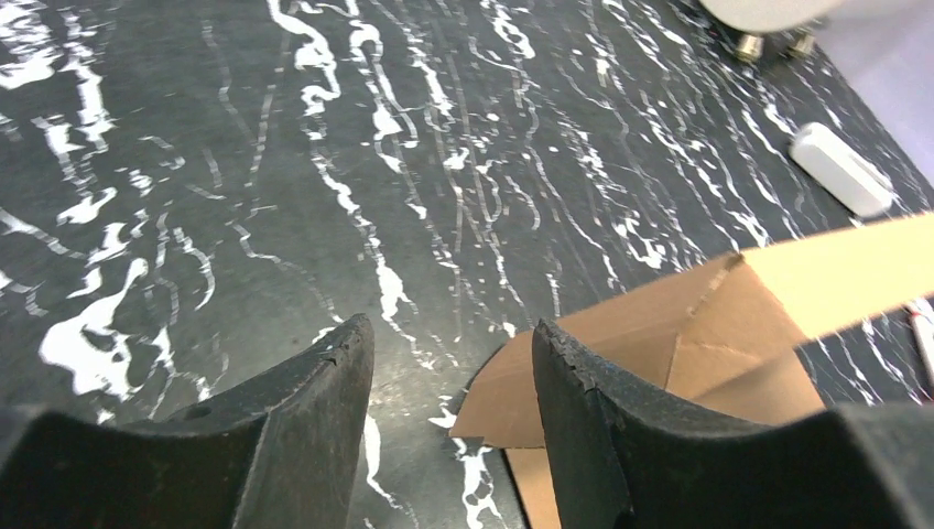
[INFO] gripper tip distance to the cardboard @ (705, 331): 3 in.
